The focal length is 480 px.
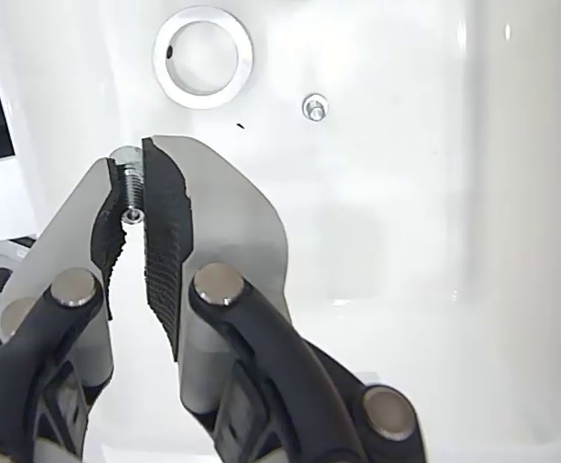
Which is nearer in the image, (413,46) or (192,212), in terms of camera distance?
(192,212)

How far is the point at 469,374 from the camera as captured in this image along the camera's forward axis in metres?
0.306

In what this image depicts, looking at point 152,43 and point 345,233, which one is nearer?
point 152,43

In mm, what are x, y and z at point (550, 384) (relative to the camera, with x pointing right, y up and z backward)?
(104, -59, -214)

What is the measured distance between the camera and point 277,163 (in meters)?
0.258

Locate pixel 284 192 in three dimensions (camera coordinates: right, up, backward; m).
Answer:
(-0.001, 0.021, -0.265)

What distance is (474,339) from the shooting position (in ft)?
0.974

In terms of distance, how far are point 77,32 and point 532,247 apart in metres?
0.264

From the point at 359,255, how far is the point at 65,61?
19.5cm

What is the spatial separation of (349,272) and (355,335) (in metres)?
0.042

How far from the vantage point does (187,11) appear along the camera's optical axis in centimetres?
21.4

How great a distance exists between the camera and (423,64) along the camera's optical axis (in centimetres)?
23.5

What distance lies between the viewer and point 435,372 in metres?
0.308

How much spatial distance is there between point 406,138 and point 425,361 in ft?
0.440

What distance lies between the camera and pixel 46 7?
0.729ft

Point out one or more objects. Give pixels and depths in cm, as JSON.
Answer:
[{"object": "small bolt", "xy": [127, 183], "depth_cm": 11.7}, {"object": "nut", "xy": [315, 108], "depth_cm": 24.4}]

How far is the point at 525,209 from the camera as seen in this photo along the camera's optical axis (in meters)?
0.264

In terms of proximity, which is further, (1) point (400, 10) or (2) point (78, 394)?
(1) point (400, 10)
